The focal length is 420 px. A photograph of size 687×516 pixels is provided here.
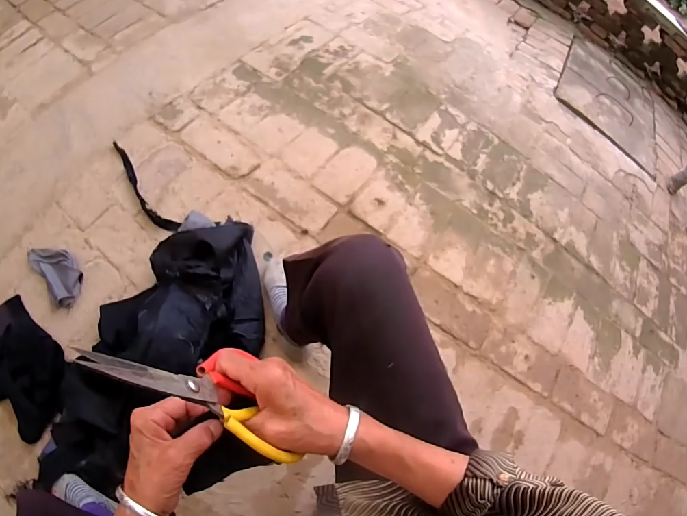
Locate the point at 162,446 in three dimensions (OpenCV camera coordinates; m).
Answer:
(-0.152, 0.156, 0.301)

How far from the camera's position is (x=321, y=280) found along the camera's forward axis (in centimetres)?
49.8

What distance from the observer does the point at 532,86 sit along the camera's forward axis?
153.9 cm

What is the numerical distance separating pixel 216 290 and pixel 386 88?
2.954 ft

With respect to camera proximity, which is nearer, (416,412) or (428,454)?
(428,454)

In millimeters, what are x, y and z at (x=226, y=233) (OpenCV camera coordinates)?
(-246, -49, 863)

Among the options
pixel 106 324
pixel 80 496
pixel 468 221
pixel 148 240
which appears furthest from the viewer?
pixel 468 221

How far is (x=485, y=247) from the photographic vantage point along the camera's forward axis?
112.9cm

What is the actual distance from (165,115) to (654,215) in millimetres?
1840

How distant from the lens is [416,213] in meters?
1.118

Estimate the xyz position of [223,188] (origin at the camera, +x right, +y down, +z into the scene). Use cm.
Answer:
(-30.2, -17.0, 101.3)

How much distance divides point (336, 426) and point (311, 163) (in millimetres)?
885

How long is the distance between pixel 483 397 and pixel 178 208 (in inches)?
33.81

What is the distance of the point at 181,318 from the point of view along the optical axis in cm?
72.2

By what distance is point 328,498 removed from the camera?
45.5cm

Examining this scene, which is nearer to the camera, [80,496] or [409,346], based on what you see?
[409,346]

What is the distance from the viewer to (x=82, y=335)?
2.578 ft

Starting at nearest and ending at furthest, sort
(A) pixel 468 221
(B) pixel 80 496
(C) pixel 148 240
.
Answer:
(B) pixel 80 496
(C) pixel 148 240
(A) pixel 468 221

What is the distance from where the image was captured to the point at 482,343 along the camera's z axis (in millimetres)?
995

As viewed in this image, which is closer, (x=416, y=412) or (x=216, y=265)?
(x=416, y=412)

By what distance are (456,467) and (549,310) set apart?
0.887 m

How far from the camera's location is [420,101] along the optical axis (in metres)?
1.315

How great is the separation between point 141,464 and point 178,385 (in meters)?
0.093
